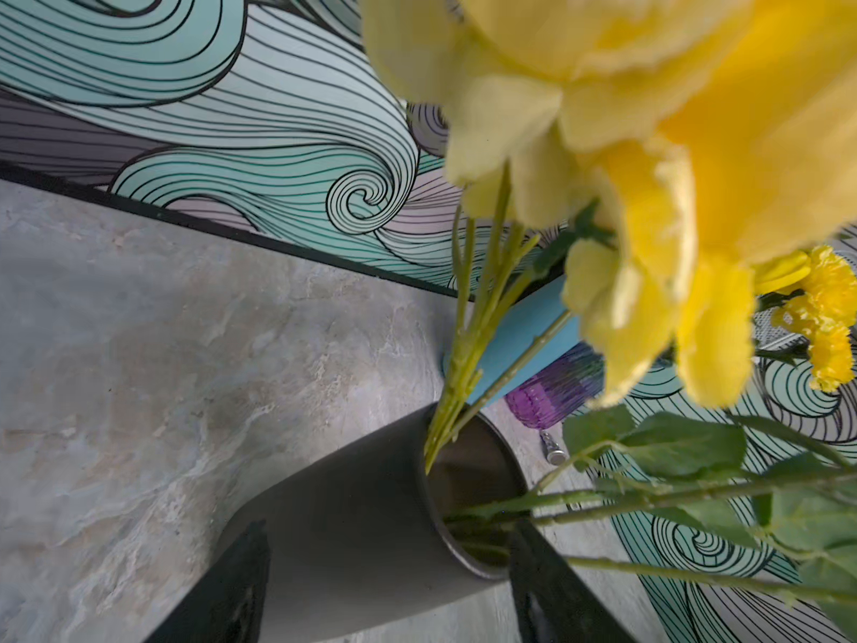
Query: Should a gripper that must stay clear of the leaf at (675,447) avoid moving right from the black vase at (368,561), as seen by the camera?
Result: Yes
Query: Suppose the image were accidentally flipped horizontally. Would the black vase at (368,561) then show up to the left or right of the leaf at (675,447)?
Result: Right
